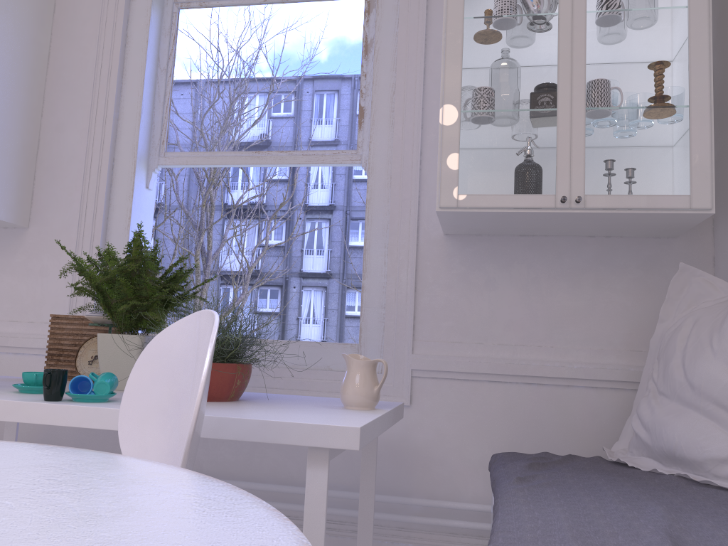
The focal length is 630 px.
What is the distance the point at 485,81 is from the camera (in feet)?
6.68

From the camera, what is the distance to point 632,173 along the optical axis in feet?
6.27

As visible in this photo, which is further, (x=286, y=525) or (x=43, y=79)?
(x=43, y=79)

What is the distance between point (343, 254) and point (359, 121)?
10.8ft

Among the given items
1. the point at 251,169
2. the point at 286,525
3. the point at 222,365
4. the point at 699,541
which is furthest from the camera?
the point at 251,169

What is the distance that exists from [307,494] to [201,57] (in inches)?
85.2

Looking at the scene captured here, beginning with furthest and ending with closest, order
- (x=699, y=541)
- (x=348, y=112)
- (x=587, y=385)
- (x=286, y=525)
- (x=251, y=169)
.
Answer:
(x=251, y=169), (x=348, y=112), (x=587, y=385), (x=699, y=541), (x=286, y=525)

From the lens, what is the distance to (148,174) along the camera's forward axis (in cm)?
281

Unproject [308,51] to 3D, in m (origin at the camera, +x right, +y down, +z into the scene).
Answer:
(-0.24, -0.97, 2.76)

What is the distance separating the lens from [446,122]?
6.70ft

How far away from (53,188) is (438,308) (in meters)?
1.75

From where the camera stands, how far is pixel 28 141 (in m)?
2.73

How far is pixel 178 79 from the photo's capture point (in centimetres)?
287

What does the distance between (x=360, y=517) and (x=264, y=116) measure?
5.58 feet

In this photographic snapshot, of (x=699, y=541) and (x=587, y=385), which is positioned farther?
(x=587, y=385)

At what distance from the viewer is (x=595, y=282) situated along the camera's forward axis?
2270mm

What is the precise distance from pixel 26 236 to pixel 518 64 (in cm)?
215

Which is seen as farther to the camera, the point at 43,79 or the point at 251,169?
the point at 251,169

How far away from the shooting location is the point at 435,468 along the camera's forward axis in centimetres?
229

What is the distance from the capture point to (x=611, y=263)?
2.27 m

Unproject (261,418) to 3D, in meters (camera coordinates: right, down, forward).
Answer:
(-0.23, 0.33, 1.42)

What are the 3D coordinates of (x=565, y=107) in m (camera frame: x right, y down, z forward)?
(0.63, -0.52, 1.97)

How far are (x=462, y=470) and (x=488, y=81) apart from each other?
4.43ft
